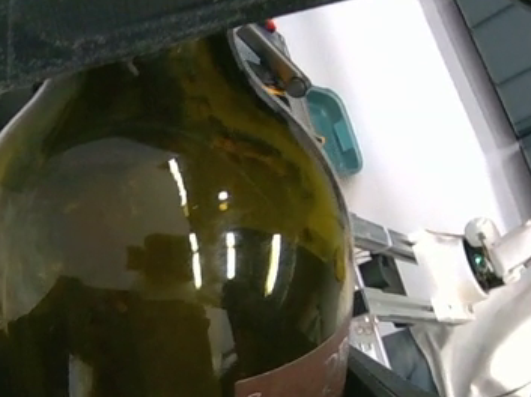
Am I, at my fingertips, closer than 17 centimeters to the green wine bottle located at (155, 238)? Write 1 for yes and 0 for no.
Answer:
1
